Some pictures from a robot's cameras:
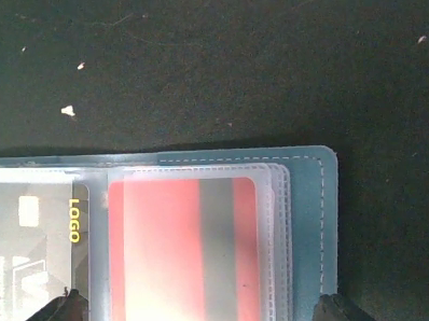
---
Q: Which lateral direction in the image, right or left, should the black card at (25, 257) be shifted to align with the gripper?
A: right
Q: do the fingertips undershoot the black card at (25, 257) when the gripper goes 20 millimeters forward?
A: yes
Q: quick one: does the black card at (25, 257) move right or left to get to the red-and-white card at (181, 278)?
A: right
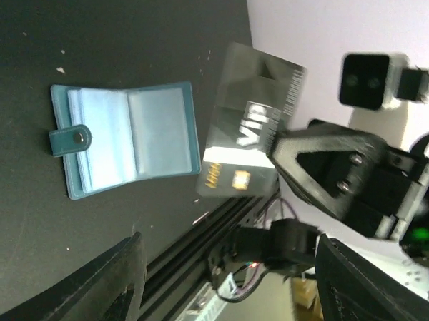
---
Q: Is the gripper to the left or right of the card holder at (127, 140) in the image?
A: right
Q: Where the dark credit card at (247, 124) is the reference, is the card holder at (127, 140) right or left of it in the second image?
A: left
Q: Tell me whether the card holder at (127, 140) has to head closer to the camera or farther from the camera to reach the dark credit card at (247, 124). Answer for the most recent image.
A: closer
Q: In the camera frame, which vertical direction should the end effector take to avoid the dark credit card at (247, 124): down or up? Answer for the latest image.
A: down
